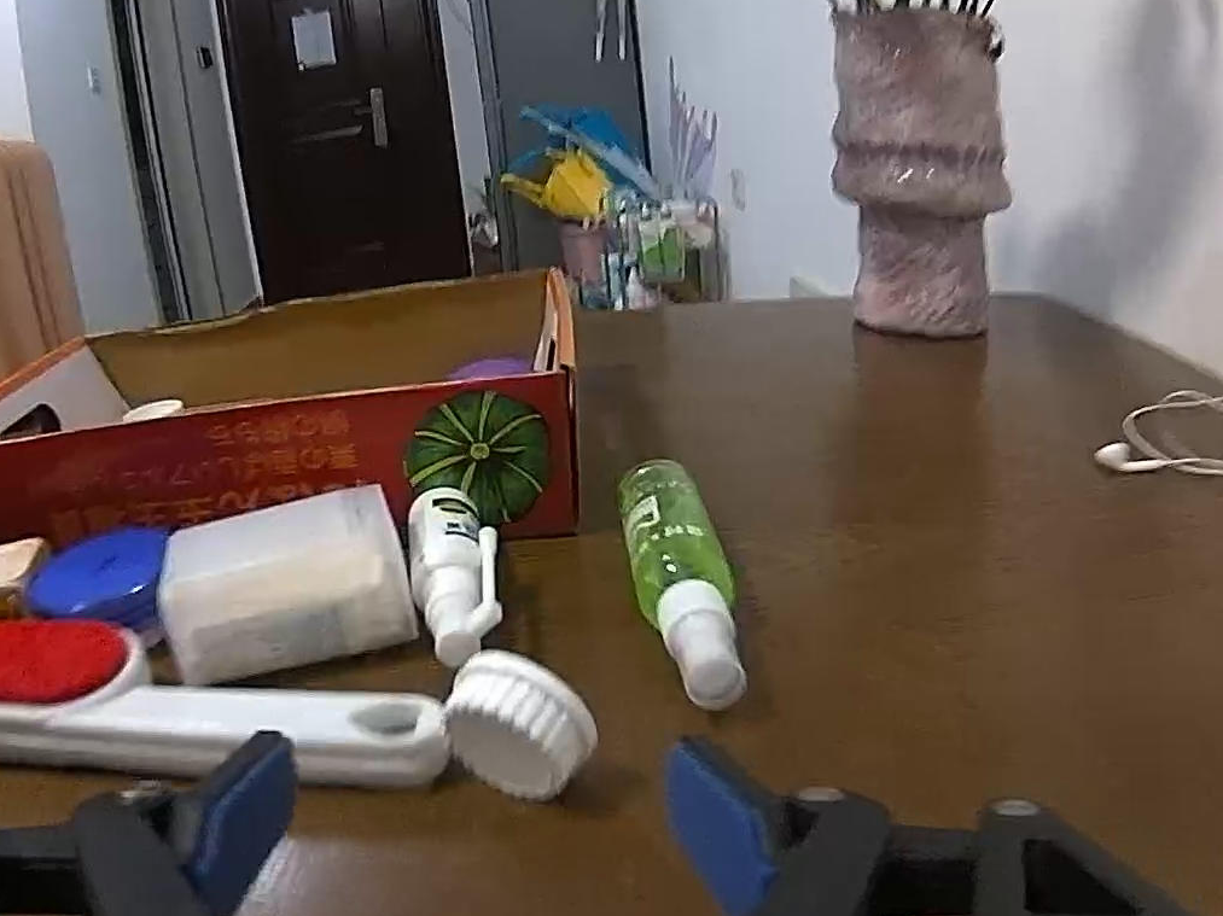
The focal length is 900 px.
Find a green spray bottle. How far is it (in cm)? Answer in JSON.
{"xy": [685, 584], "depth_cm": 27.8}
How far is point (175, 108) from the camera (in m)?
3.776
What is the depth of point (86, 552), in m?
0.350
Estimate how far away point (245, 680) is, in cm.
30.4
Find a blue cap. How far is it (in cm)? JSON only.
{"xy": [102, 579], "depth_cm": 32.9}
